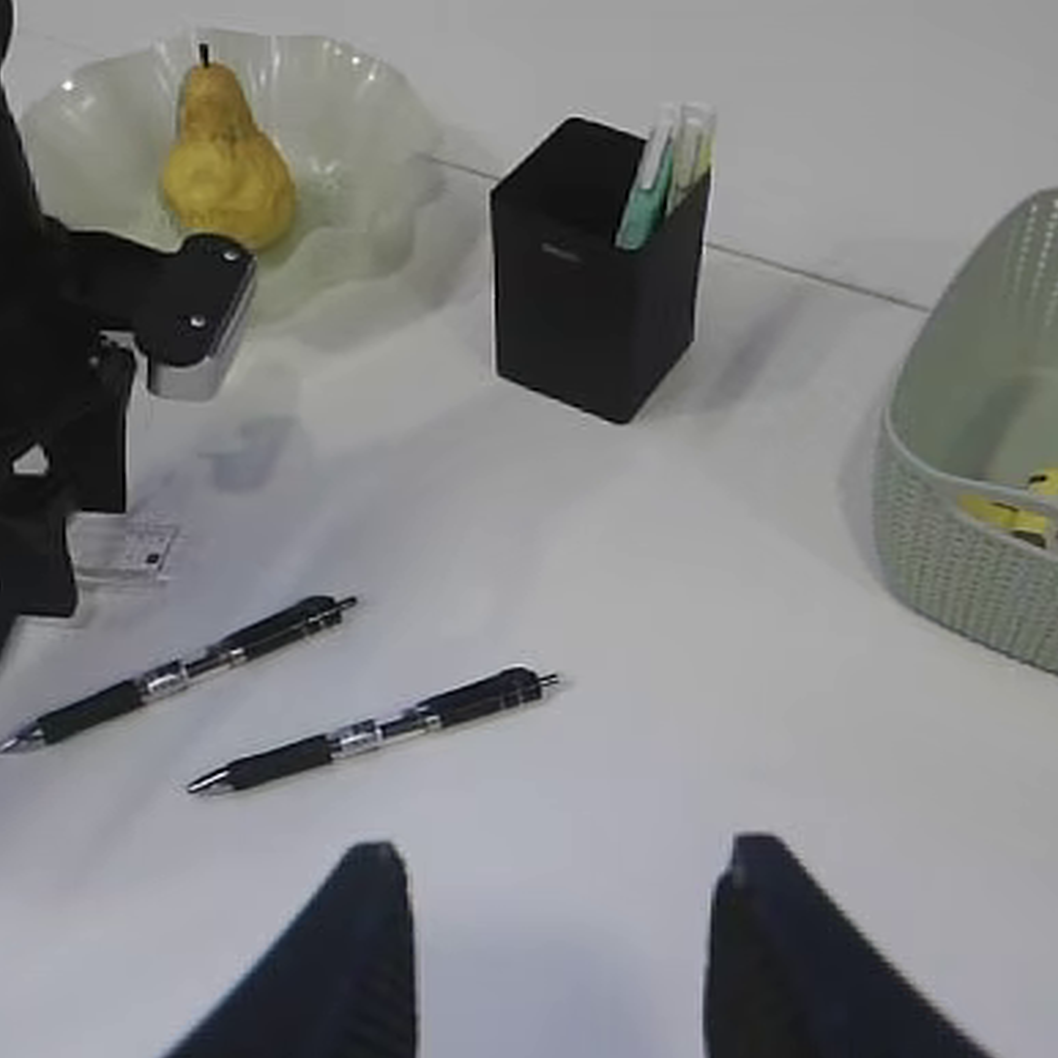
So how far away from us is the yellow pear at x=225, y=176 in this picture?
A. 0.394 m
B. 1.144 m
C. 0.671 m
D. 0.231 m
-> C. 0.671 m
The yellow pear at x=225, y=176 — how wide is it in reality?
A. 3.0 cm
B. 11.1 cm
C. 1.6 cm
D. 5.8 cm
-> D. 5.8 cm
